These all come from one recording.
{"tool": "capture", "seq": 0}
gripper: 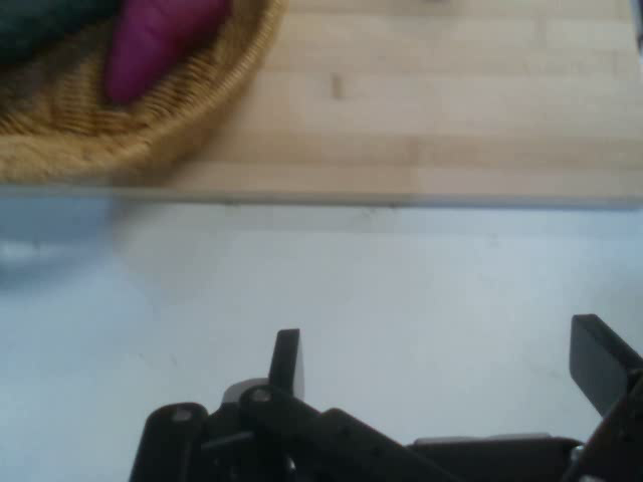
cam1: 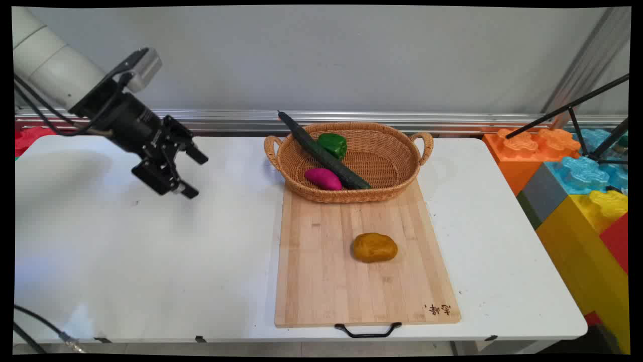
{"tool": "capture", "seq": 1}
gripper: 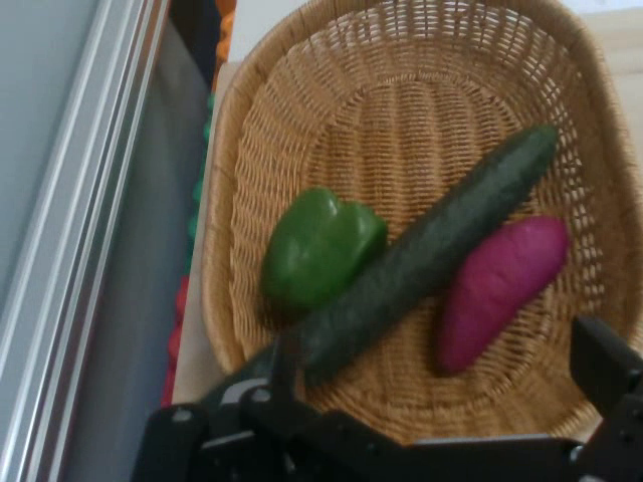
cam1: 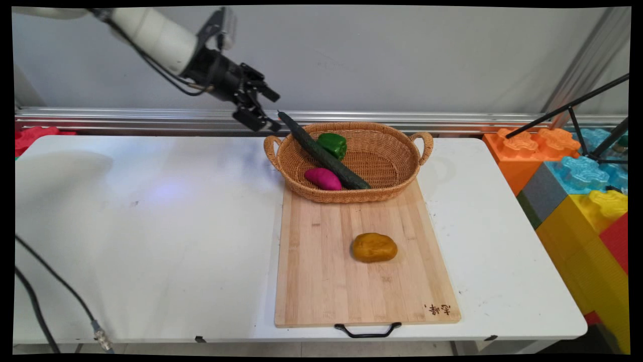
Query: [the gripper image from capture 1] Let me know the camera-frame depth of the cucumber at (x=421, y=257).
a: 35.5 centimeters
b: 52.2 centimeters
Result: a
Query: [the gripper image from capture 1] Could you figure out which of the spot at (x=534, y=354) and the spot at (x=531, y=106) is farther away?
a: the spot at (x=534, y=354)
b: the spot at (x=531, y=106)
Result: b
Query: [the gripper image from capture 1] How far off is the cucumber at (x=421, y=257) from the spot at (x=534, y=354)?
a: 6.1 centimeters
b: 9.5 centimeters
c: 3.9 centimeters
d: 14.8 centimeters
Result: b
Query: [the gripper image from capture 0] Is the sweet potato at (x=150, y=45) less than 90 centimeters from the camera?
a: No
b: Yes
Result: b
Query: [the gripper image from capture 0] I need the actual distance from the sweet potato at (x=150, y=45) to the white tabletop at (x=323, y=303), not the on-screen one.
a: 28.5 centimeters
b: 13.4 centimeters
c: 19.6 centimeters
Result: c
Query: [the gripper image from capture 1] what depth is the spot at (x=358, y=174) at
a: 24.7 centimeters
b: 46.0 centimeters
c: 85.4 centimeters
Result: b
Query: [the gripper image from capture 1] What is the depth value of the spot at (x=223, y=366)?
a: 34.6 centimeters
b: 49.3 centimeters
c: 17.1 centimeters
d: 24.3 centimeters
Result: a
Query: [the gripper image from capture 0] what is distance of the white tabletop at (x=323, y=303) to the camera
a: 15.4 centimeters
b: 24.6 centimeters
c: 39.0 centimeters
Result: c
